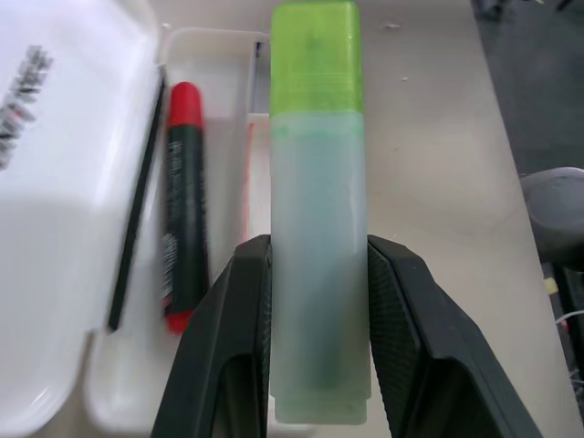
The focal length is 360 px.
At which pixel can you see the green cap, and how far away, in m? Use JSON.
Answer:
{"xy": [317, 55], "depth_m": 0.091}

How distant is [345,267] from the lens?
0.084 m

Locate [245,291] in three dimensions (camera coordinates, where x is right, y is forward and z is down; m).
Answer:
(-0.009, 0.068, 0.013)

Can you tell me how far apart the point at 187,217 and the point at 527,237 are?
0.160 metres

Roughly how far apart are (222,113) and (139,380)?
0.133m

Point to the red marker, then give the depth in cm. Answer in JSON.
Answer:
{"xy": [183, 202], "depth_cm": 15.4}

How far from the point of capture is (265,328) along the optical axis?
0.221 ft

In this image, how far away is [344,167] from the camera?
87mm

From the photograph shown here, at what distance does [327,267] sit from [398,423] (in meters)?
0.034

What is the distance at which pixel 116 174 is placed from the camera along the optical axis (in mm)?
162

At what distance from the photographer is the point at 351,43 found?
0.301ft

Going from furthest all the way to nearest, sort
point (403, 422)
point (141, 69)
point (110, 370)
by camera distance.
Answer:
point (141, 69), point (110, 370), point (403, 422)

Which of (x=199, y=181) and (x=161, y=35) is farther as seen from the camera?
(x=161, y=35)

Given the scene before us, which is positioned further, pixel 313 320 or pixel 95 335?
pixel 95 335

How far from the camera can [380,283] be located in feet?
0.256

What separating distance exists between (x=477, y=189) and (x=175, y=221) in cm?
14.8

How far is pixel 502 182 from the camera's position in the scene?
0.611ft

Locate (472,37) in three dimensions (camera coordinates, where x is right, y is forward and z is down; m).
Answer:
(0.118, 0.231, -0.119)

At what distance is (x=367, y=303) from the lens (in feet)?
0.279
